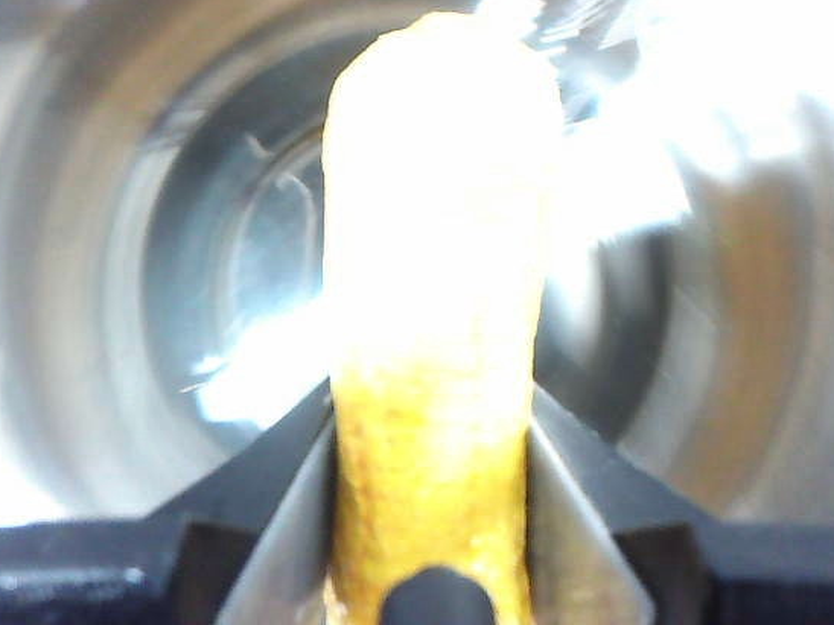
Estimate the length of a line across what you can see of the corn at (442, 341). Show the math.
Physical size ≈ 8.3 cm
Opposite edges: (442, 12), (442, 566)
Apparent size = 566 − 12 = 554 px
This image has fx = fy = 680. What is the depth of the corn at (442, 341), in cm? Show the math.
Distance = focal length × physical size / apparent size = 680 × 8.3 / 554 = 10.2 cm
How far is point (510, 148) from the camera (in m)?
0.097
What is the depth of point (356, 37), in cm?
23.4
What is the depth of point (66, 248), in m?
0.217
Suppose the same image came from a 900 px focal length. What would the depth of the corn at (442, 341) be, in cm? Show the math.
Distance = focal length × physical size / apparent size = 900 × 8.3 / 554 = 13.5 cm
